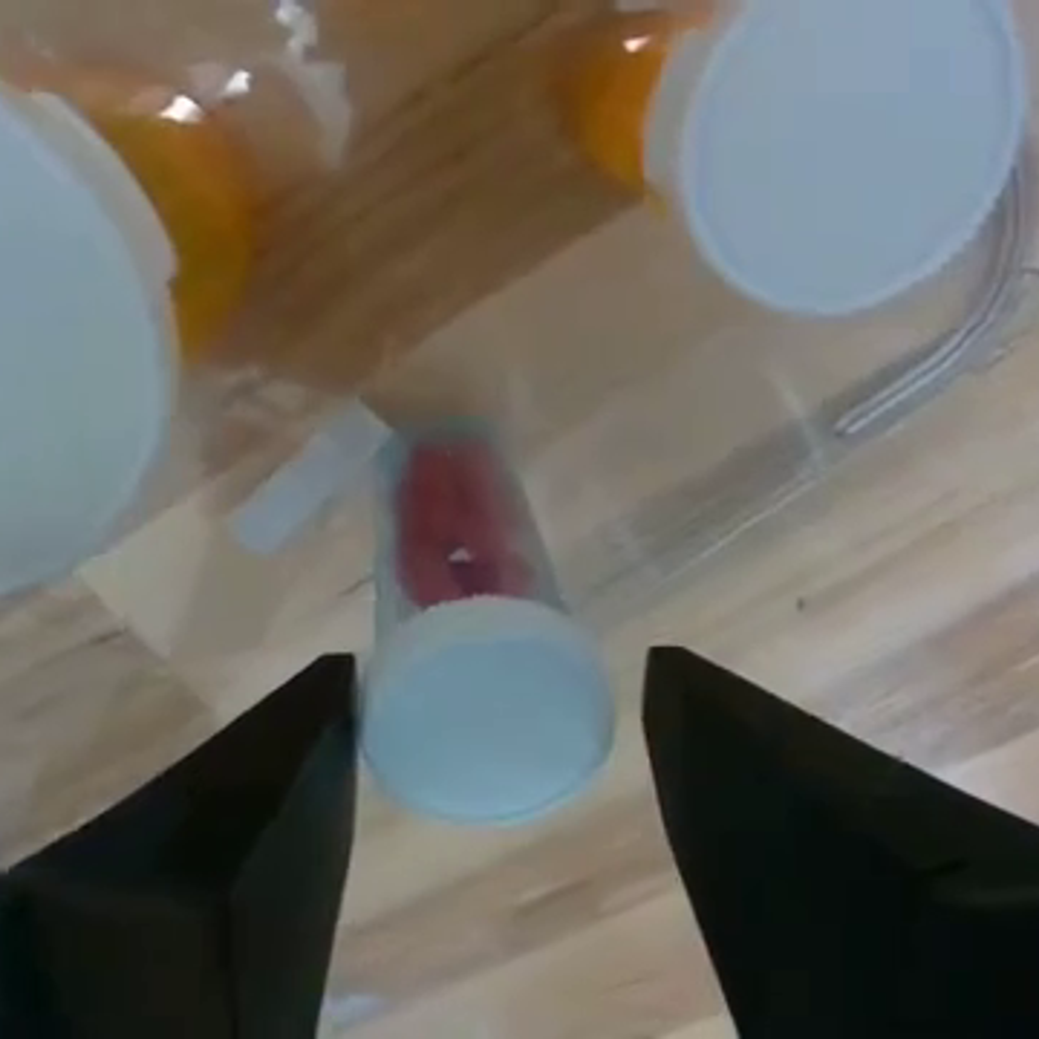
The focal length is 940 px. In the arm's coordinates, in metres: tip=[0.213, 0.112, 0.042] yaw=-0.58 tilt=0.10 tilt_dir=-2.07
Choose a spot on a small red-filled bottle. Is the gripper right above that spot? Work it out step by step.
Small red-filled bottle: at (466, 633)
Spot straight below the gripper: (496, 691)
Error right in the image ≈ -0.005 m
Error up in the image ≈ 0.016 m
Image right, in the arm's axes = (cos(yaw), sin(yaw)) = (cos(-0.58), sin(-0.58)) = (0.836, -0.548)
Image up, in the arm's axes = (-sin(yaw), cos(yaw)) = (0.548, 0.836)
Move = error right × image right + error up × image up = -0.005 × (0.836, -0.548) + 0.016 × (0.548, 0.836) = (0.005, 0.016) m
Target = tip + move = (0.213, 0.112) + (0.005, 0.016) = (0.218, 0.128) m
Distance to move = √(0.005² + 0.016²) = 0.017 m
Lined up (within 0.02 m)? 0.017 < 0.02, so yes
